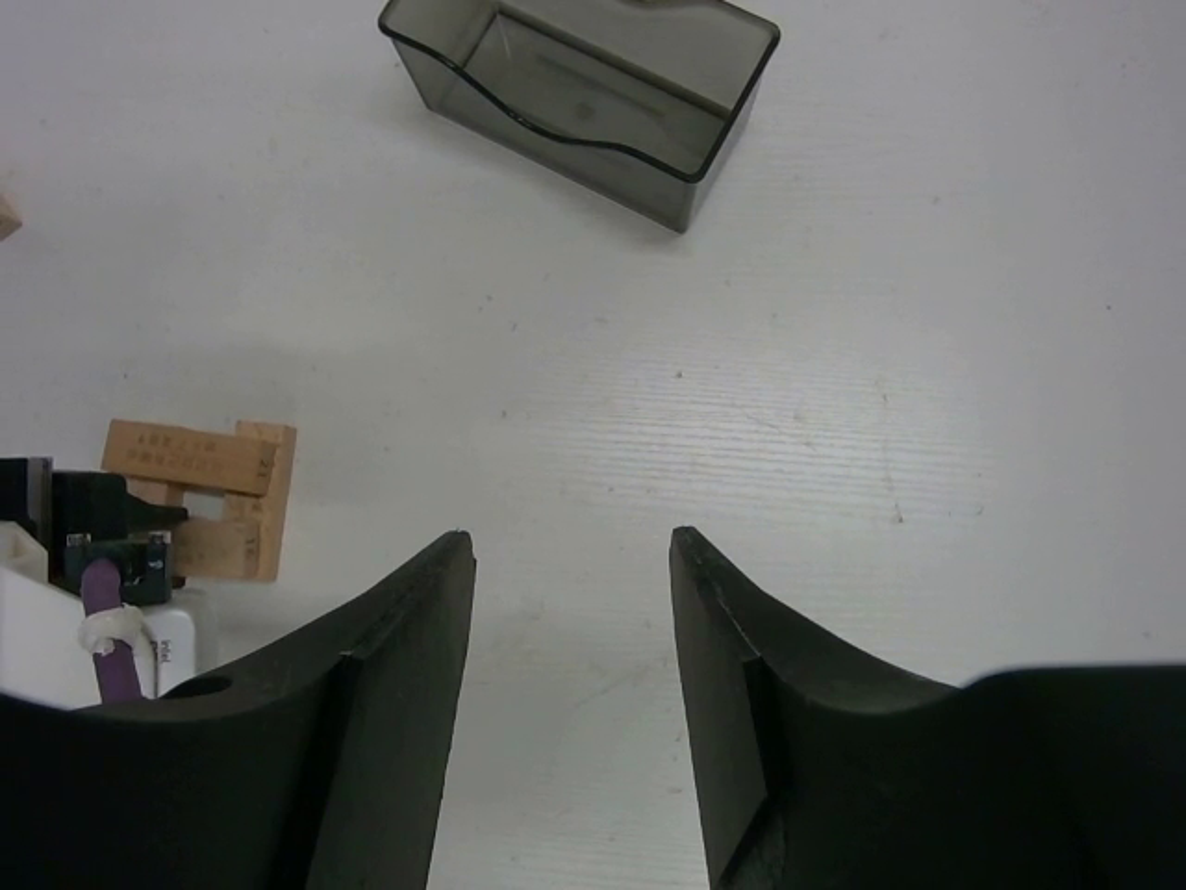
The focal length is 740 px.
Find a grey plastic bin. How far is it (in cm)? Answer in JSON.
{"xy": [623, 93], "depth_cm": 37.0}
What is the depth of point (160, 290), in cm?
37.3
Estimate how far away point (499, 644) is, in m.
0.34
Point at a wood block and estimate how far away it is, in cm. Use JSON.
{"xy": [195, 458], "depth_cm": 33.2}
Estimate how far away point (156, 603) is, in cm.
18.5
